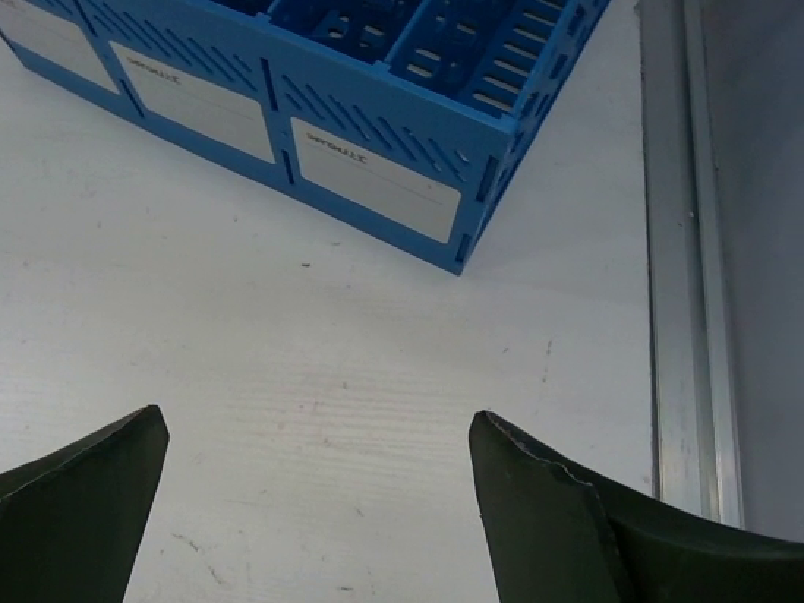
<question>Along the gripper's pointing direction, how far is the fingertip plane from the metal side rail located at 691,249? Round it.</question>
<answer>Roughly 0.18 metres</answer>
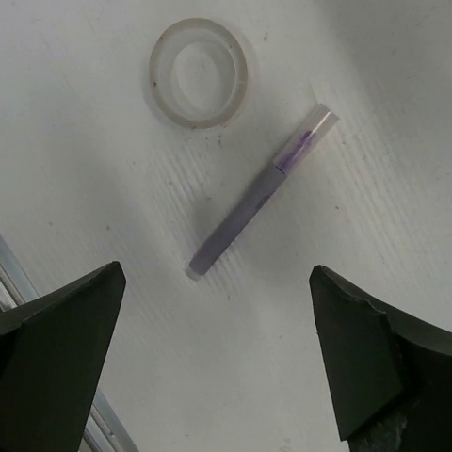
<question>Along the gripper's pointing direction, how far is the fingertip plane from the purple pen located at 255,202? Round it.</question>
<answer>Roughly 0.06 metres</answer>
